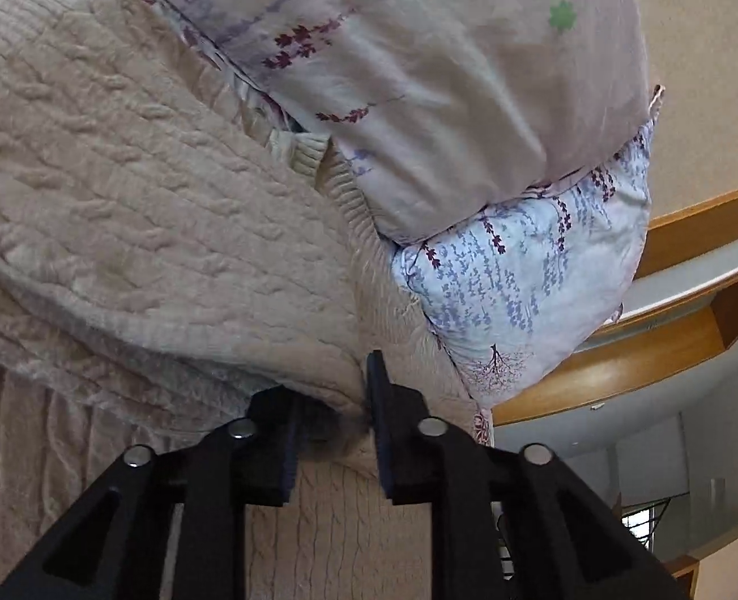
Report the depth value at the sweater at <115, 191>. (in inches) Tell me briefly. -> 2.8 in.
From where the camera stands, is pixel <525, 164> or pixel <348, 89> closer? Tell me briefly. -> Pixel <348, 89> is in front.
Camera-to-pixel <352, 521> range? (in inches) Tell me briefly. -> It's roughly 6.5 in from the lens.
what's the real distance pixel <532, 148> to the sweater at <115, 191>
(in inches) Tell me briefly. -> 10.8 in
Along the viewing direction, how far away is pixel <524, 58>? (in inches) Tell me briefly. -> Looks like 6.0 in.
